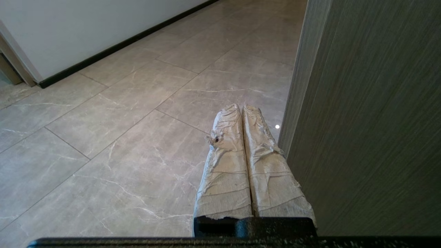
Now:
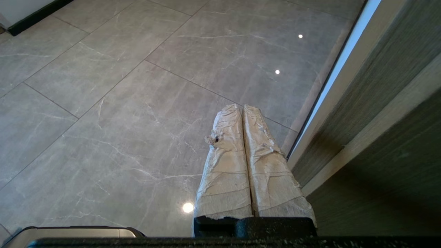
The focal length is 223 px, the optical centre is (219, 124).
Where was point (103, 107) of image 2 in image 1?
[114, 150]
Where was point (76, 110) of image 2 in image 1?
[89, 152]
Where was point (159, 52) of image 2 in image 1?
[168, 103]
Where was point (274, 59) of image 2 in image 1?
[271, 109]
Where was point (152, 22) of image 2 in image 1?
[164, 79]
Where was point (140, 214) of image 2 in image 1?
out of view
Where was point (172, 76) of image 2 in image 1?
[179, 123]
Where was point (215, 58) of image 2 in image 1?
[219, 108]
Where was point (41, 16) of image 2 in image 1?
[69, 73]
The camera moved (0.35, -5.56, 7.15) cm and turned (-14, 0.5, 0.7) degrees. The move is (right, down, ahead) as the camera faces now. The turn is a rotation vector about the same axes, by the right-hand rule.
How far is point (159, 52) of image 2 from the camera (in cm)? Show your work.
Same point in image 1: (168, 103)
Lens distortion: small
Corrected for the turn = (168, 103) rotated by (14, -0.5, -0.7) degrees = (162, 46)
Disparity in y = 46 − 52 = -6 px, too small to triangulate
Depth ≈ 112.2 cm
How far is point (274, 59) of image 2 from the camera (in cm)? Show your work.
Same point in image 1: (271, 109)
Lens distortion: small
Corrected for the turn = (271, 109) rotated by (14, -0.5, -0.7) degrees = (271, 52)
Disparity in y = 52 − 59 = -7 px, too small to triangulate
Depth ≈ 107.8 cm
